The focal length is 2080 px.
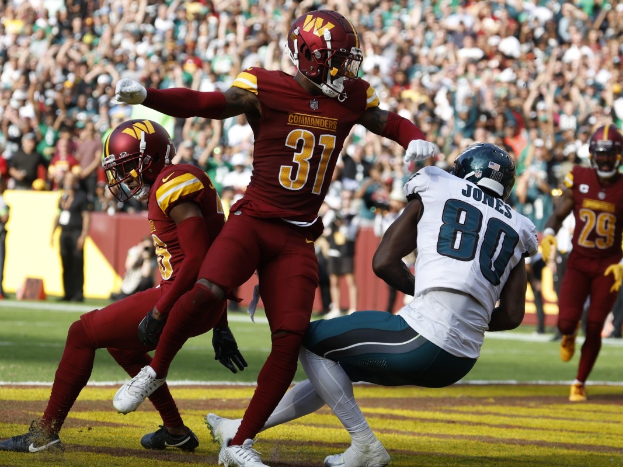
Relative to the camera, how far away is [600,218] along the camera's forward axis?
17.7m

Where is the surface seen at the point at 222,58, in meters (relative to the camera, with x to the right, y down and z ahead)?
(-1.77, -3.48, 41.50)

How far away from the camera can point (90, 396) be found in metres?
14.3

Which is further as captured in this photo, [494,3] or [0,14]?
[0,14]

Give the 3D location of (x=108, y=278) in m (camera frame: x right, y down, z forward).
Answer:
(-3.47, 0.77, 35.71)

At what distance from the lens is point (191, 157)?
115ft

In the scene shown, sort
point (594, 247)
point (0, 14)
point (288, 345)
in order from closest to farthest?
point (288, 345) < point (594, 247) < point (0, 14)

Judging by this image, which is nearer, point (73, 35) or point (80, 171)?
point (80, 171)

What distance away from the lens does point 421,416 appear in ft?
46.4

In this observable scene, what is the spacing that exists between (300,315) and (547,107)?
27.2 metres

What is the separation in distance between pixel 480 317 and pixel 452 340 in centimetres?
27

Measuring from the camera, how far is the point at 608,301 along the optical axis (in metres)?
17.3

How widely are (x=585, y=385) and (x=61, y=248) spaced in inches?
643

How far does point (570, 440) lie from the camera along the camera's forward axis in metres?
12.3

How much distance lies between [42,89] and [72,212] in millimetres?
11391

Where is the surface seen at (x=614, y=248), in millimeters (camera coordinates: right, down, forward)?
(2576, 132, 17726)

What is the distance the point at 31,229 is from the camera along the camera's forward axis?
1452 inches

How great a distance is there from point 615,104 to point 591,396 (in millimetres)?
18968

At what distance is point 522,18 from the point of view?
40855 mm

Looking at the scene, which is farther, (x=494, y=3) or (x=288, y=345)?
(x=494, y=3)

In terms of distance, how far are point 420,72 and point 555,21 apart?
3.15 meters

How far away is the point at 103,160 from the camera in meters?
10.3

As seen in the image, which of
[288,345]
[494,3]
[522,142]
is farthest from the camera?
[494,3]
